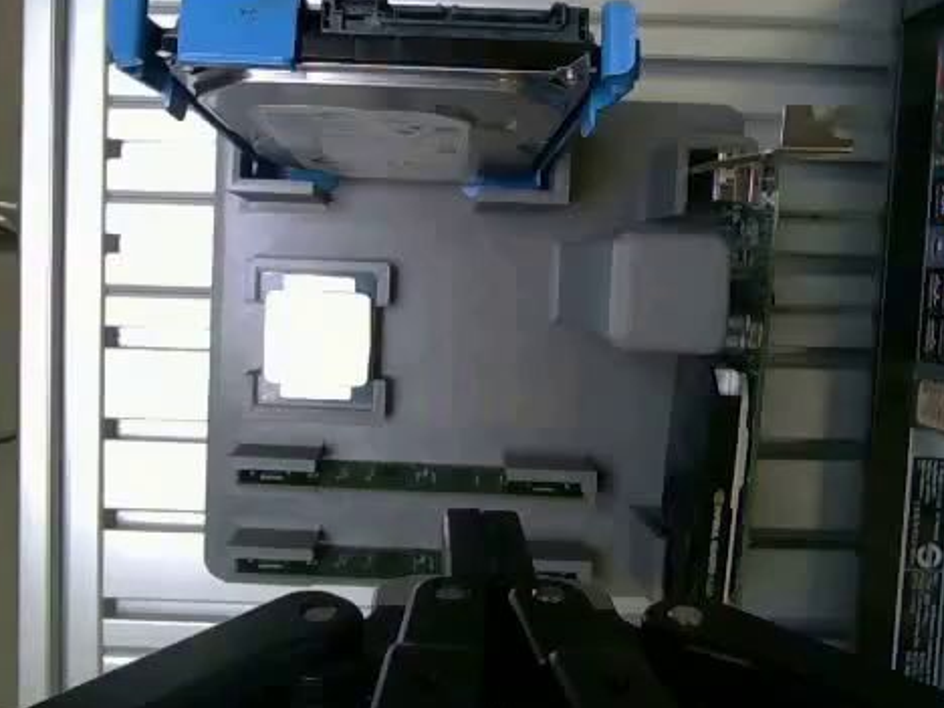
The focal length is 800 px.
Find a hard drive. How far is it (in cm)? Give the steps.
Pixel: (368, 87)
Edges: (121, 68), (614, 102)
Span in the image = sqrt((614 - 121)^2 + (102 - 68)^2) = 494 px
Real span ≈ 11.6 cm
Distance = focal length * real span / span in the image = 800 * 11.6 / 494 = 18.8 cm
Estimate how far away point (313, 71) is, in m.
0.182
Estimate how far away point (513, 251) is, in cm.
32.7
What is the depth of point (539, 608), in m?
0.109
